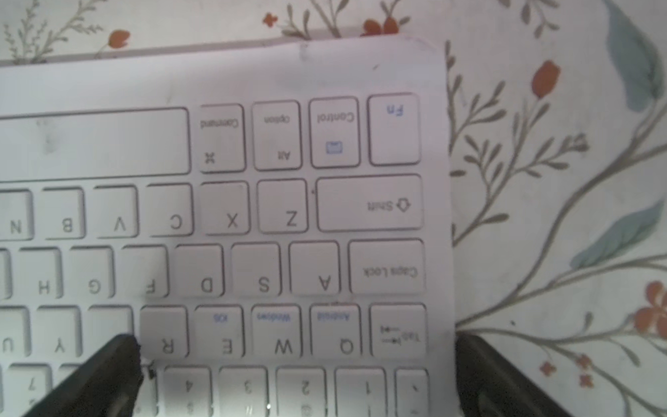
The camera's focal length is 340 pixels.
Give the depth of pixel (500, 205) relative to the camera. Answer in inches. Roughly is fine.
4 inches.
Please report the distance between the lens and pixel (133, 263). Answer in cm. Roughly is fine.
10 centimetres.
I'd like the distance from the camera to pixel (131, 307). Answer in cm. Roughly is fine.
10 centimetres.
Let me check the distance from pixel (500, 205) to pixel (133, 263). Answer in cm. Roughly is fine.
11 centimetres.
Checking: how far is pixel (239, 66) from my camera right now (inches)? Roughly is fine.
4 inches.
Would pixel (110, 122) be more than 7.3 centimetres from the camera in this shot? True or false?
True.
